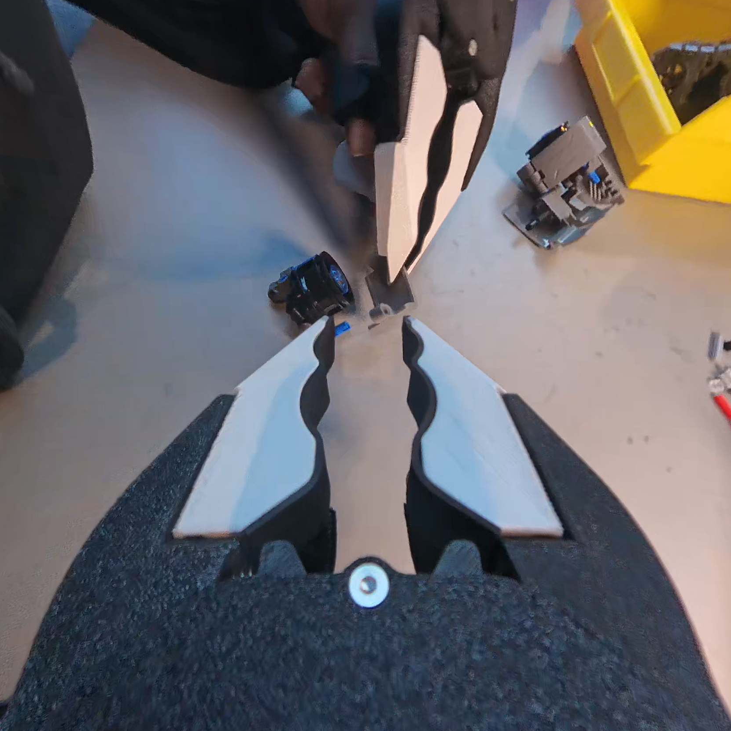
how far is the table at pixel <544, 344> from the surface at <265, 253> in real life
Report lengths in metres.
0.177 m
What distance separates the black wheel at pixel <314, 284> from the camera in metres?
0.170 m
I'm trying to tell which is farther from the camera, the table at pixel <544, 344> or the yellow bin at pixel <636, 70>.
the yellow bin
distance the black wheel at pixel <314, 284> and the grey block assembly at pixel <563, 188>
Report lengths in metres.
0.210 m
How far is the yellow bin at pixel <636, 70> located from the surface at <412, 97> in metres?
0.236 m
Judge whether the grey block assembly at pixel <563, 188> lies more than 0.4 m away from the camera. (yes/no)
no
From the camera, how far is the surface at <67, 4> in metres?
0.234 m
Checking: how far is the surface at <82, 35> from my camera right now in metres?
0.227 m
